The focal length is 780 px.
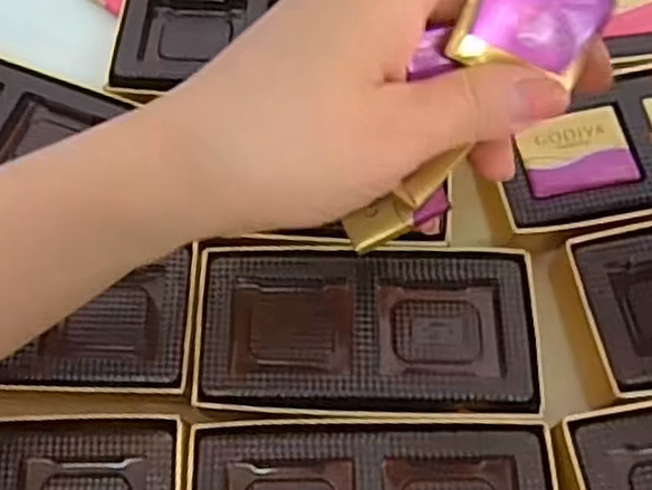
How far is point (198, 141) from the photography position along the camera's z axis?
0.620 feet

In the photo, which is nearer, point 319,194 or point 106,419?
point 319,194

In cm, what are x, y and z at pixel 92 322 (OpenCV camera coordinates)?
(-8.4, 2.7, 27.9)

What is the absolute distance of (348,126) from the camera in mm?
193

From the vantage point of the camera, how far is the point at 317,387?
0.878 ft

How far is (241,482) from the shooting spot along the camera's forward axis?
0.844 feet

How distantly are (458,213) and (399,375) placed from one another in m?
0.077

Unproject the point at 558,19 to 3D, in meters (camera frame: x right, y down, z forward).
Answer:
(0.066, -0.064, 0.222)

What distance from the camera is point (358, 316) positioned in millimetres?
270

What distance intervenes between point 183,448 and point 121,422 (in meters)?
0.023

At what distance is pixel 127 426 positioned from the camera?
0.260 metres

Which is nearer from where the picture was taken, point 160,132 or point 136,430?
point 160,132

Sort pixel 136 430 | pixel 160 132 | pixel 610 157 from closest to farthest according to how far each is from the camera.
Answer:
pixel 160 132 < pixel 136 430 < pixel 610 157

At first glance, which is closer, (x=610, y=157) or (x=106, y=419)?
(x=106, y=419)

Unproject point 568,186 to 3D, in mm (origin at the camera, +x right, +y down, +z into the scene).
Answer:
(88, -21, 290)

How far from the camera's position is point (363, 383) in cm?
26.7

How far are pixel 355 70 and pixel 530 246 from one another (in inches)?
4.63

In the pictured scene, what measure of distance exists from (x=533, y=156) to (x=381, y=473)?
0.411 ft

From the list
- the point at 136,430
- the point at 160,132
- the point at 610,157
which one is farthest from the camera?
the point at 610,157

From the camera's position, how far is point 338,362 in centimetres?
27.1

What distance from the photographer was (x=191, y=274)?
277mm

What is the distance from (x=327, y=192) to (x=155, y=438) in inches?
4.40

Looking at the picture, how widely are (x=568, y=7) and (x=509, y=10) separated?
18 millimetres
